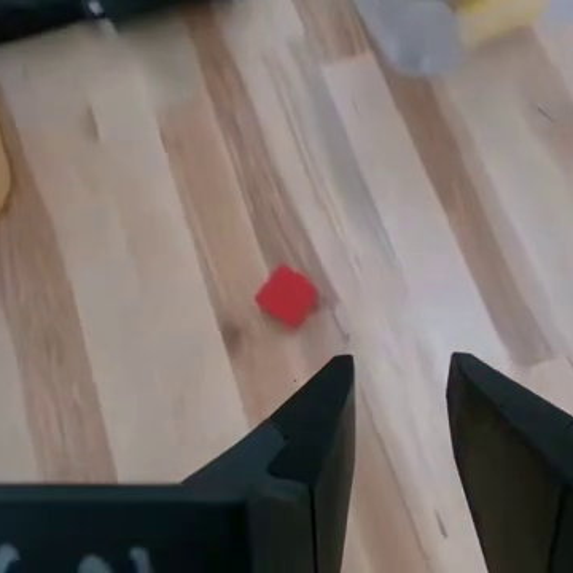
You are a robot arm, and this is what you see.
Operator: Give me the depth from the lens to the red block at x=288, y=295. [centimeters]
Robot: 33.1cm.
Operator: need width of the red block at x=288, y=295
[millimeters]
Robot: 34mm.
